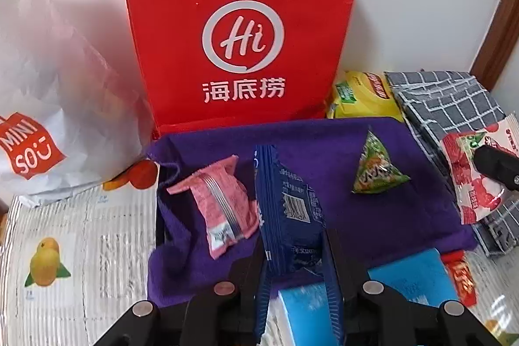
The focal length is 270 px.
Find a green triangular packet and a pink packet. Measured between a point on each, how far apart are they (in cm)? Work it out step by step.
Green triangular packet: at (376, 167), depth ≈ 30.6 cm
Pink packet: at (223, 206), depth ≈ 24.1 cm
Offset in the image plane ≈ 16.5 cm
Depth offset = 30.6 - 24.1 = 6.5 cm
Distance = √(offset in the image plane² + depth offset²) = √(16.5² + 6.5²) = 17.7 cm
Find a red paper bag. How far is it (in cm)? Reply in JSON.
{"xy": [240, 36], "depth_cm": 24.4}
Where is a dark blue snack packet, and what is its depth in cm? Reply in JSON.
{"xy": [288, 211], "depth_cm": 10.6}
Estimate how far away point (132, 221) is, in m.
0.264
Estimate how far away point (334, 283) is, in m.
0.082
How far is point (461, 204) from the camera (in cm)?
15.4
